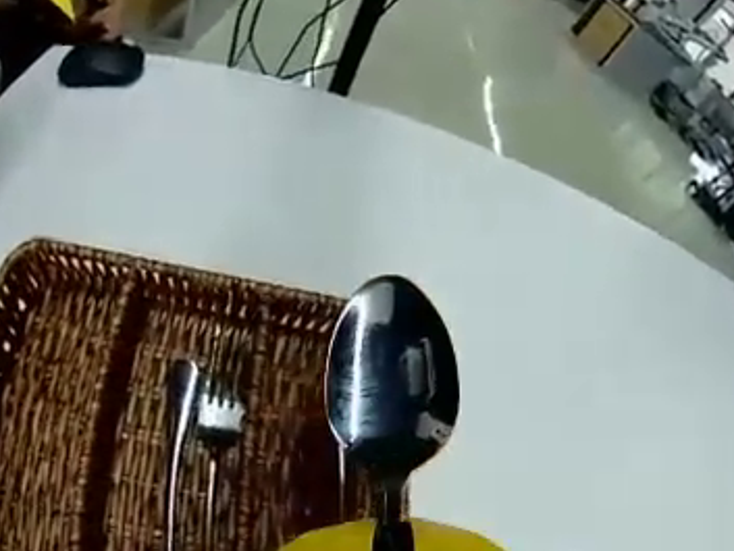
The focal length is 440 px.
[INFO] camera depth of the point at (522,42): 132 inches
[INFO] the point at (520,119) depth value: 95 inches
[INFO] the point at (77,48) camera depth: 14 inches
